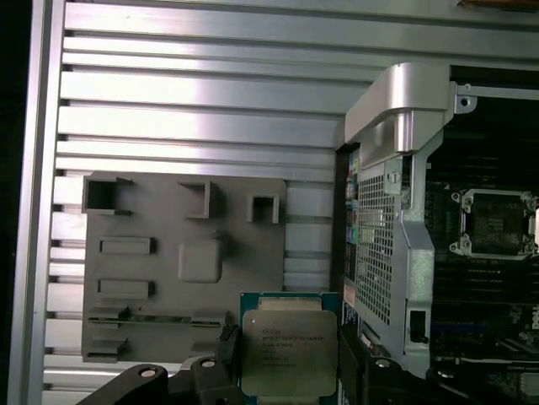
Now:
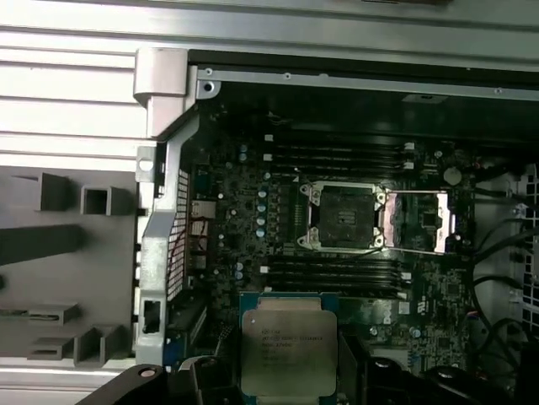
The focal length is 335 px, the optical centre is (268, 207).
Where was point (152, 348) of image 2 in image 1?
[420, 357]
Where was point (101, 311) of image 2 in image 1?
hidden
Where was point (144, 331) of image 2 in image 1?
[411, 340]
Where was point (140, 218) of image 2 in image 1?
[289, 225]
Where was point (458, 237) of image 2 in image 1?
out of view
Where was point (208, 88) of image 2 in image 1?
[464, 103]
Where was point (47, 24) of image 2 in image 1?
[194, 32]
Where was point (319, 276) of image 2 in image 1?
[470, 281]
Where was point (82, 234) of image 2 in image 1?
[233, 241]
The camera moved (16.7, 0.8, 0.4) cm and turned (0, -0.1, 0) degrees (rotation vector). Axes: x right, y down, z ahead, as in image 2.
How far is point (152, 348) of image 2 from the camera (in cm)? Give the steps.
In image 1: (420, 357)
Lens distortion: small
Corrected for the turn = (420, 357) rotated by (0, 0.1, 0) degrees = (421, 357)
Disparity in x = 421 - 152 = 269 px
Pixels from centre = 421 - 268 = 153 px
Depth = (focal length * move right - pixels from centre * move ahead) / disparity = (335 * 16.7 - 153 * 0.4) / 269 = (5594.5 - 61.2) / 269 = 5533.3 / 269 = 20.6 cm
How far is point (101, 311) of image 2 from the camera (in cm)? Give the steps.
In image 1: hidden, so can't triangulate
Estimated depth ~ 36.6 cm
